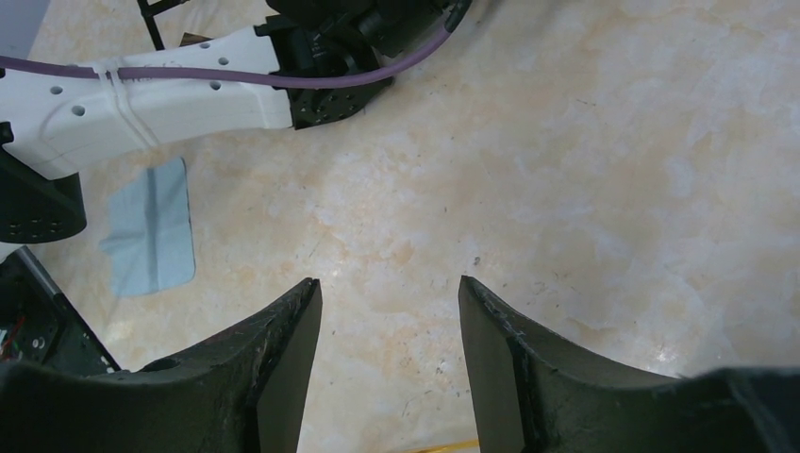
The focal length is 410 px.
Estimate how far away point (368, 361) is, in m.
0.32
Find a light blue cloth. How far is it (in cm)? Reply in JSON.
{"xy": [148, 249], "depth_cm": 43.5}
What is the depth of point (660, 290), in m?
0.24
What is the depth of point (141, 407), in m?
0.04
